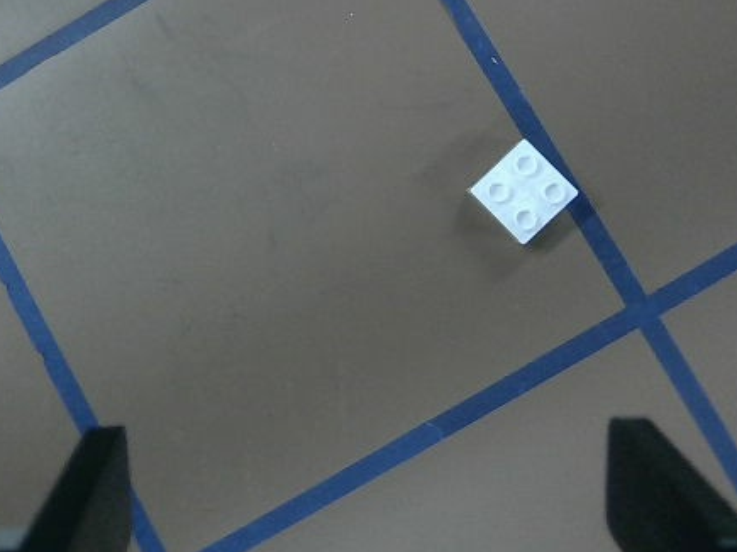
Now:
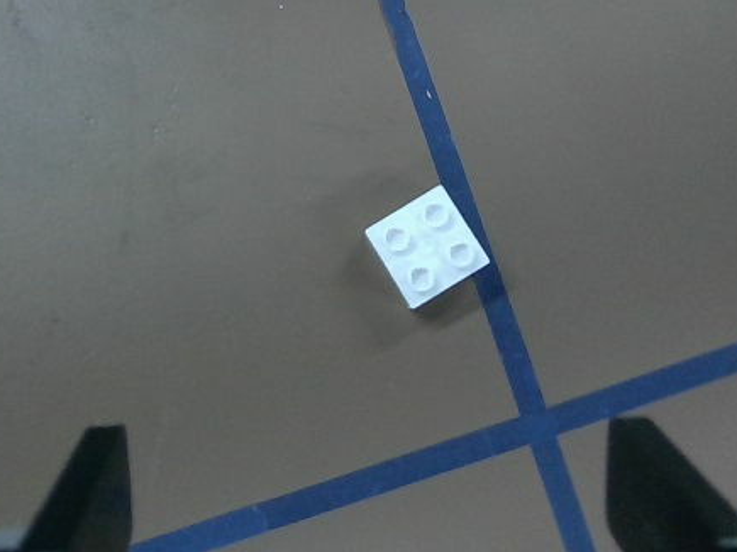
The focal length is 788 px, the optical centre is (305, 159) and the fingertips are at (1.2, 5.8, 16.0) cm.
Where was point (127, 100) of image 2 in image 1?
[244, 124]
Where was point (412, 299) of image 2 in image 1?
[521, 237]
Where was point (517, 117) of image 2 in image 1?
[574, 63]
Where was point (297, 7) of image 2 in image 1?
[364, 12]
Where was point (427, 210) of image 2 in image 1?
[518, 163]
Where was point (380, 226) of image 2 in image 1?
[482, 183]
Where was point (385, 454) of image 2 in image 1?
[524, 360]
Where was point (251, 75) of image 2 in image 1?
[340, 79]
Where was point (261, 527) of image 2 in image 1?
[438, 436]
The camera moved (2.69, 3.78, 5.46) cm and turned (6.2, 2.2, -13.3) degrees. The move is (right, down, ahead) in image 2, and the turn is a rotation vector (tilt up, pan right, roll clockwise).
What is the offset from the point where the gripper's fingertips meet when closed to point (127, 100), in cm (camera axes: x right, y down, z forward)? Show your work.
In image 1: (244, 124)
Lens distortion: small
With the camera's turn undone = (244, 124) rotated by (-6.2, -2.2, 13.3) degrees = (214, 192)
Shift in y = 192 - 100 = 92 px
Pixels from centre = 192 - 159 = 33 px
Depth = (focal length · move down - pixels from centre · move ahead) / shift = (788 · 3.78 - 33 · 5.46) / 92 = (2978.64 - 180.18) / 92 = 2798.46 / 92 = 30.4 cm
Right of the camera = (x - centre x) · depth / focal length = (127 - 305) · 30.4 / 788 = -6.9 cm
Down from the camera = (y - centre y) · depth / focal length = (100 - 159) · 30.4 / 788 = -2.3 cm
Offset = (right, down, depth) - fingertips = (-6.9, -2.3, 30.4) - (1.2, 5.8, 16.0) = (-8.1, -8.1, 14.4) cm
Between the fingers? no
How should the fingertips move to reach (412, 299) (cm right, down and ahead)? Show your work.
In image 1: (521, 237)
Lens distortion: small
With the camera's turn undone = (521, 237) rotated by (-6.2, -2.2, 13.3) degrees = (459, 368)
Shift in y = 368 - 299 = 69 px
Pixels from centre = 368 - 159 = 209 px
Depth = (focal length · move down - pixels from centre · move ahead) / shift = (788 · 3.78 - 209 · 5.46) / 69 = (2978.64 - 1141.14) / 69 = 1837.5 / 69 = 26.6 cm
Right of the camera = (x - centre x) · depth / focal length = (412 - 305) · 26.6 / 788 = 3.6 cm
Down from the camera = (y - centre y) · depth / focal length = (299 - 159) · 26.6 / 788 = 4.7 cm
Offset = (right, down, depth) - fingertips = (3.6, 4.7, 26.6) - (1.2, 5.8, 16.0) = (2.4, -1.1, 10.6) cm
Between the fingers? no
